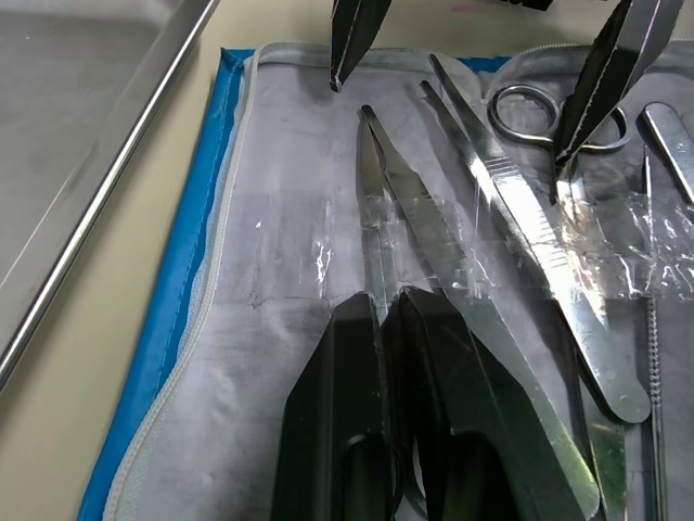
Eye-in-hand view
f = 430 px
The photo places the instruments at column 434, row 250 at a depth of 113 mm.
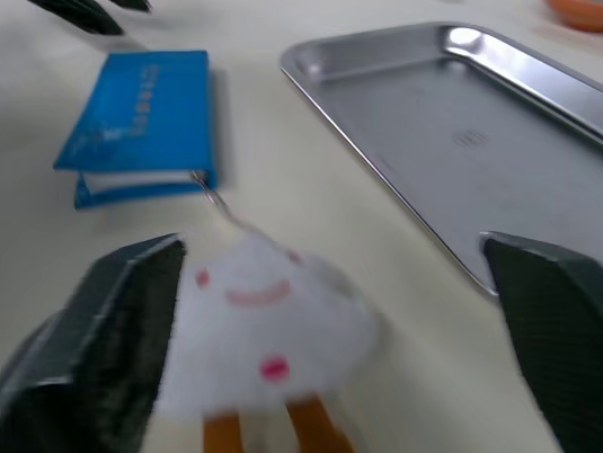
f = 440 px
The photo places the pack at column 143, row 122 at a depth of 282 mm.
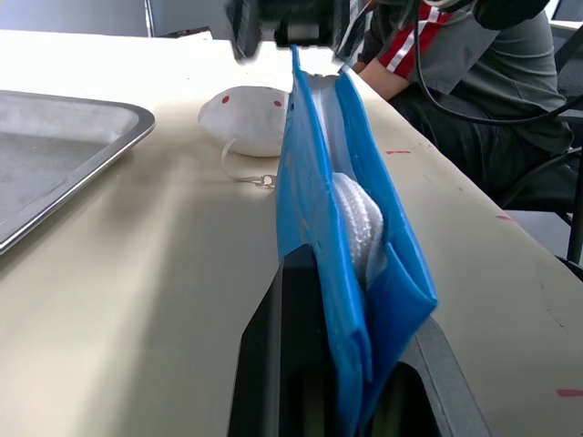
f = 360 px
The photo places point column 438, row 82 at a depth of 808 mm.
